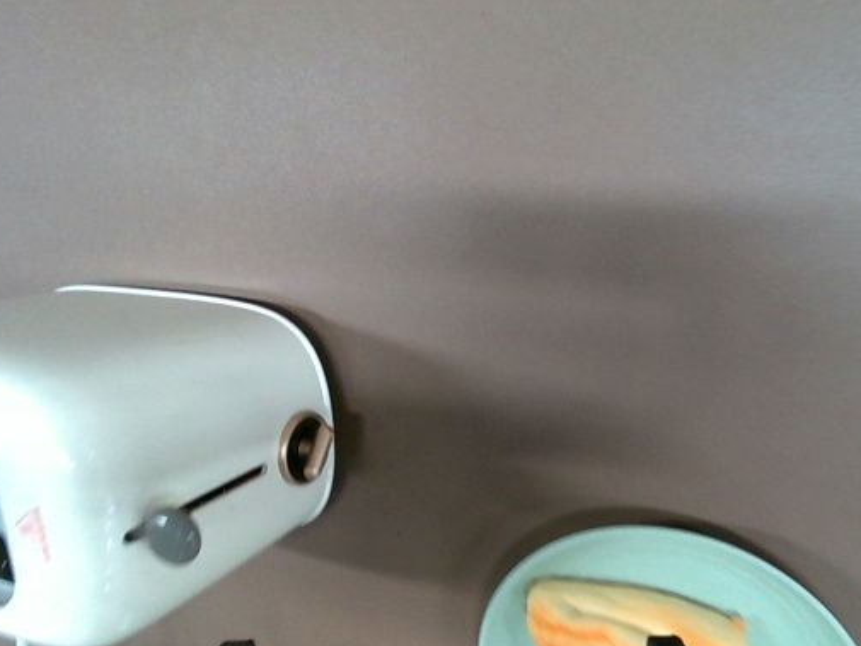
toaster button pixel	<173, 537>
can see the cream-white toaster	Yes.
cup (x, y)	No cup visible.
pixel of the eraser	Not in the image.
